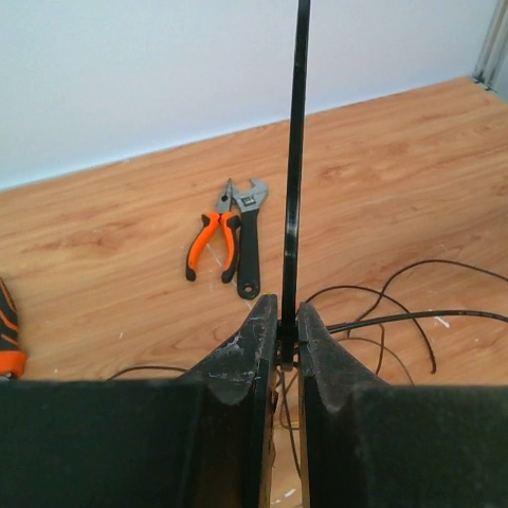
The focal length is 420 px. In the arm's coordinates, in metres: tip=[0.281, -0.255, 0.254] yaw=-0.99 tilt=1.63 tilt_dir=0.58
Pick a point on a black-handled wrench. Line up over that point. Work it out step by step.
Black-handled wrench: at (250, 200)
Spot straight below the gripper: (294, 488)
Gap right in the picture ~ -0.058 m
Gap up in the picture ~ 0.323 m
Picture right, in the arm's axes = (cos(yaw), sin(yaw)) = (cos(-0.99), sin(-0.99)) = (0.549, -0.836)
Picture up, in the arm's axes = (-sin(yaw), cos(yaw)) = (0.836, 0.549)
Move = gap right * picture right + gap up * picture up = -0.058 * (0.549, -0.836) + 0.323 * (0.836, 0.549) = (0.238, 0.226) m
Target = tip + move = (0.281, -0.255) + (0.238, 0.226) = (0.519, -0.029) m
Length of the move = sqrt(0.238**2 + 0.226**2) = 0.328 m
Already lined up (within 0.02 m)? 0.328 >= 0.02, so no
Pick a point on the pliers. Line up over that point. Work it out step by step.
Pliers: at (10, 359)
Spot straight below the gripper: (294, 488)
Gap right in the picture ~ -0.262 m
Gap up in the picture ~ 0.095 m
Picture right, in the arm's axes = (cos(yaw), sin(yaw)) = (cos(-0.99), sin(-0.99)) = (0.549, -0.836)
Picture up, in the arm's axes = (-sin(yaw), cos(yaw)) = (0.836, 0.549)
Move = gap right * picture right + gap up * picture up = -0.262 * (0.549, -0.836) + 0.095 * (0.836, 0.549) = (-0.064, 0.271) m
Target = tip + move = (0.281, -0.255) + (-0.064, 0.271) = (0.217, 0.016) m
Length of the move = sqrt((-0.064)**2 + 0.271**2) = 0.278 m
Already lined up (within 0.02 m)? 0.278 >= 0.02, so no
